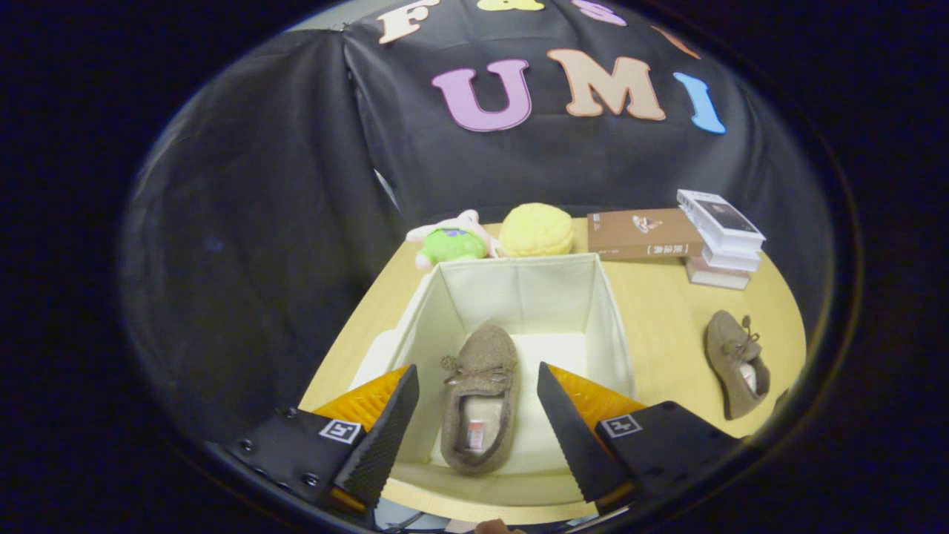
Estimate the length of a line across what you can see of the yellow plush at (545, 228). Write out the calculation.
True span ≈ 14.6 cm
Edge pixels: (501, 231), (572, 227)
Span in pixels = √((572 − 501)² + (231 − 227)²) = 71 px
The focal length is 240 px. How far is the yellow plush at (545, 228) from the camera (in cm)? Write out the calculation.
Distance = focal length × true span ÷ span in pixels = 240 × 14.6 ÷ 71 = 49.4 cm
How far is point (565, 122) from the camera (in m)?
0.58
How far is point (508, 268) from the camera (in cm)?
27.5
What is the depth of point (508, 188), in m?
0.79
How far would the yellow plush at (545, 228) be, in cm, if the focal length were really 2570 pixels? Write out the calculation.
Distance = focal length × true span ÷ span in pixels = 2570 × 14.6 ÷ 71 = 528.5 cm
